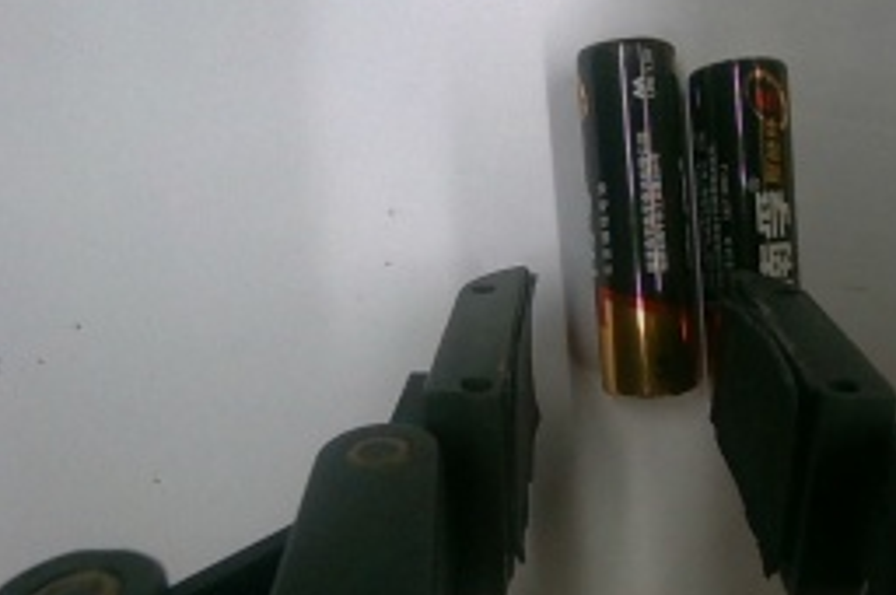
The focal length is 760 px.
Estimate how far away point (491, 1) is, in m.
0.113
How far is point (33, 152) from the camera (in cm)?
11.0
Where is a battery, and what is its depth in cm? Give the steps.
Location: (631, 103)
Edges: (626, 39), (655, 395)
Size in the image = √((655 - 626)² + (395 - 39)²) = 357 px
Actual size ≈ 4.7 cm
Depth = focal length × actual size / size in the image = 760 × 4.7 / 357 = 10.0 cm
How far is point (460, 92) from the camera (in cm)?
11.4
